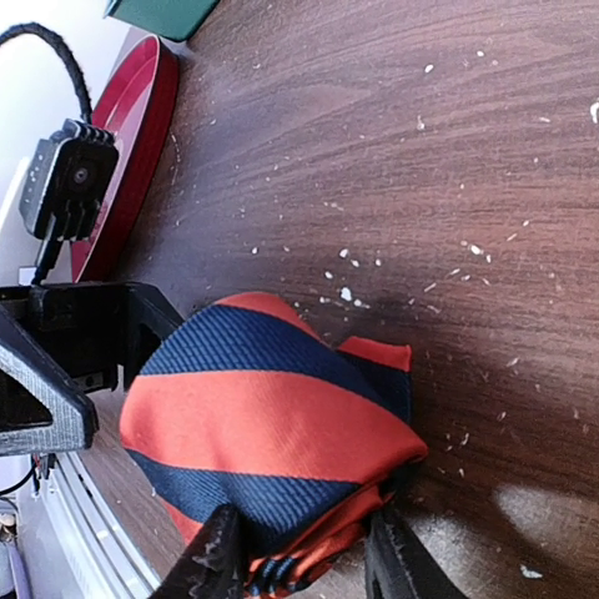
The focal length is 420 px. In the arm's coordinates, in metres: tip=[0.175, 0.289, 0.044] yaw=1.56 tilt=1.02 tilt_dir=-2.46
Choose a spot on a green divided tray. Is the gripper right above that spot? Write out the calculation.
Green divided tray: pixel (174, 19)
Going straight down, the gripper lands at: (304, 524)
Gap right in the image ≈ -0.163 m
Gap up in the image ≈ 0.360 m
Image right, in the arm's axes = (cos(yaw), sin(yaw)) = (cos(1.56), sin(1.56)) = (0.011, 1.000)
Image up, in the arm's axes = (-sin(yaw), cos(yaw)) = (-1.000, 0.011)
Move = gap right × image right + gap up × image up = -0.163 × (0.011, 1.000) + 0.360 × (-1.000, 0.011) = (-0.362, -0.159) m
New position = tip + move = (0.175, 0.289) + (-0.362, -0.159) = (-0.187, 0.130) m
Distance to move = √((-0.362)² + (-0.159)²) = 0.395 m
Lined up (within 0.02 m)? 0.395 ≥ 0.02, so no
